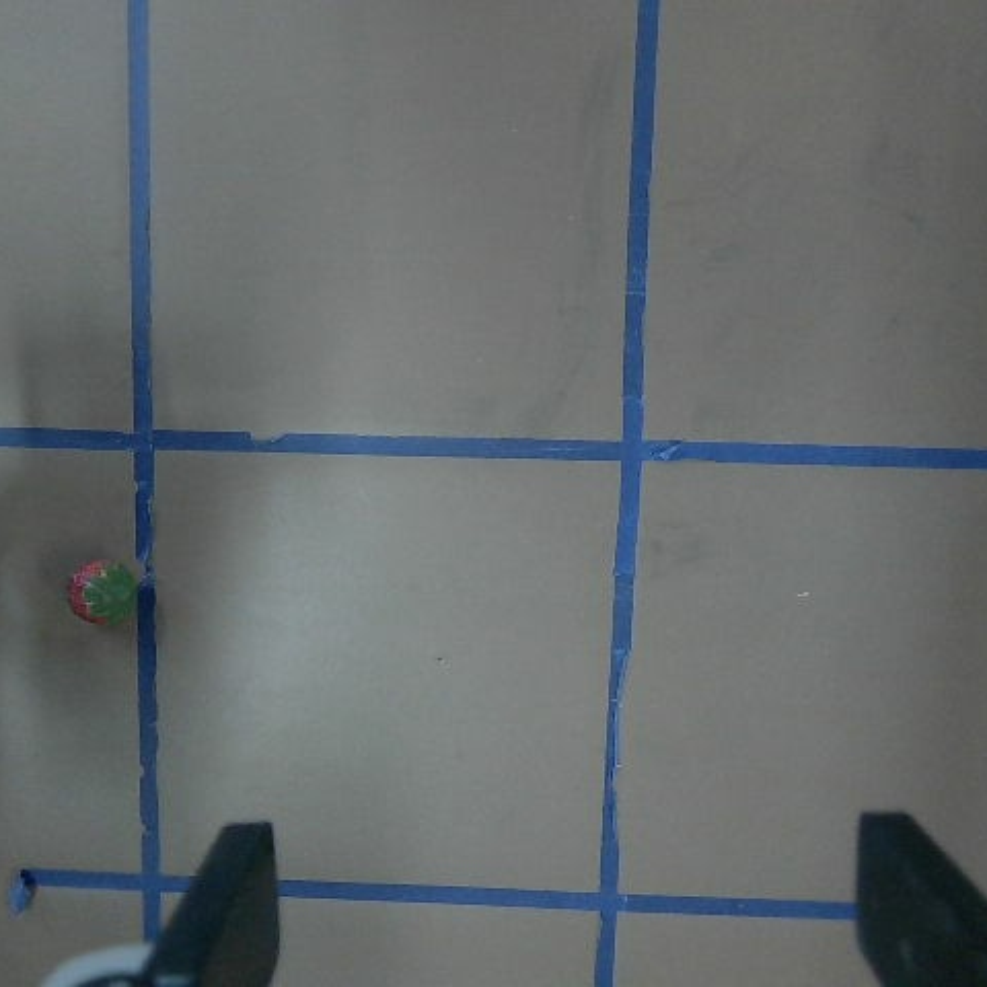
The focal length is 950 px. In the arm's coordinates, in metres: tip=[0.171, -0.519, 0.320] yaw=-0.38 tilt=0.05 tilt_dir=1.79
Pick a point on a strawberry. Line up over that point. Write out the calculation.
Strawberry: at (103, 587)
Spot straight below the gripper: (538, 572)
Offset right in the picture ≈ -0.208 m
Offset up in the picture ≈ 0.001 m
Picture right, in the arm's axes = (cos(yaw), sin(yaw)) = (cos(-0.38), sin(-0.38)) = (0.929, -0.371)
Picture up, in the arm's axes = (-sin(yaw), cos(yaw)) = (0.371, 0.929)
Move = offset right × picture right + offset up × picture up = -0.208 × (0.929, -0.371) + 0.001 × (0.371, 0.929) = (-0.193, 0.078) m
Goal = tip + move = (0.171, -0.519) + (-0.193, 0.078) = (-0.022, -0.441) m
Distance to move = √((-0.193)² + 0.078²) = 0.208 m
Lined up to begin with (within 0.02 m)? 0.208 ≥ 0.02, so no
